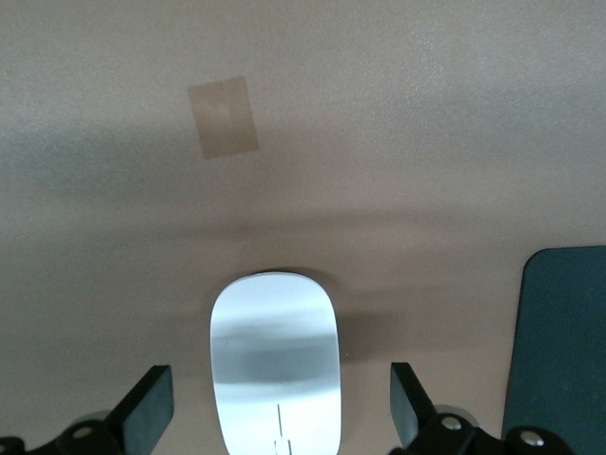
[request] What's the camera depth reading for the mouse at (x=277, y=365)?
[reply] 17 cm
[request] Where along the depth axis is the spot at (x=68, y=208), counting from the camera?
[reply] 16 cm
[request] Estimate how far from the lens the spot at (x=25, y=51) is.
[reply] 15 cm
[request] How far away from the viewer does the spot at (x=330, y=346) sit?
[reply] 17 cm
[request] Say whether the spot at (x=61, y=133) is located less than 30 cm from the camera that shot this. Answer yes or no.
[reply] Yes
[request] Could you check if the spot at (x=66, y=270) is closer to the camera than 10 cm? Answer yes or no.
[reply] No
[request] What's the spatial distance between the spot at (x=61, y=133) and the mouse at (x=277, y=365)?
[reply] 14 cm
